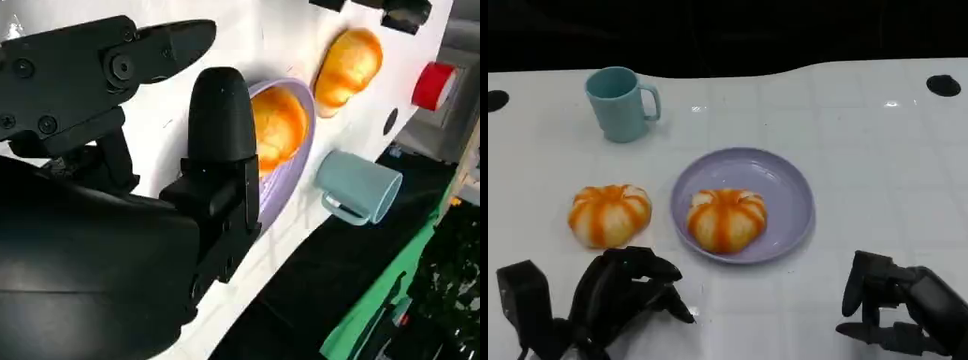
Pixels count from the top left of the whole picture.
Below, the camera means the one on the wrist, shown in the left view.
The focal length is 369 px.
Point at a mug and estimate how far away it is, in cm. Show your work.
Pixel: (358, 186)
Edge pixels: (315, 175), (391, 204)
Apparent size = √((391 − 315)² + (204 − 175)²) = 81 px
True size ≈ 10.8 cm
Distance from the camera = focal length × true size / apparent size = 369 × 10.8 / 81 = 49.2 cm
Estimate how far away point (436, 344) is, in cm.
276.6
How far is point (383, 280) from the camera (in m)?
0.911
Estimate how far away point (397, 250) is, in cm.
93.2
